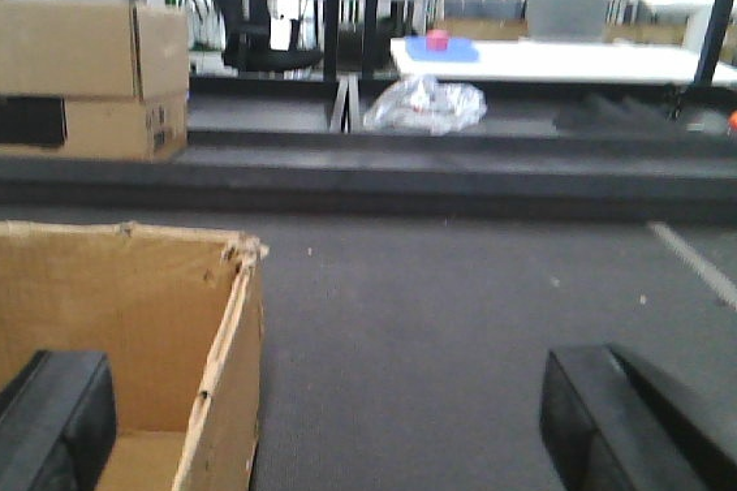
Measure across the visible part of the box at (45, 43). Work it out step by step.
Real size ~ 12.5 cm
Edge pixels: (44, 95), (47, 0)
Apparent size = sqrt((47 - 44)**2 + (95 - 0)**2) = 95 px
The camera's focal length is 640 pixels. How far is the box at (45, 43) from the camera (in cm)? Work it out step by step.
Depth = focal length * real size / apparent size = 640 * 12.5 / 95 = 84.2 cm
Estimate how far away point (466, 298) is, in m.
0.74
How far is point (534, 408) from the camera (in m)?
0.58
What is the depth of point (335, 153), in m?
1.15
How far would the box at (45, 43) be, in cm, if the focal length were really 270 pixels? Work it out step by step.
Depth = focal length * real size / apparent size = 270 * 12.5 / 95 = 35.5 cm
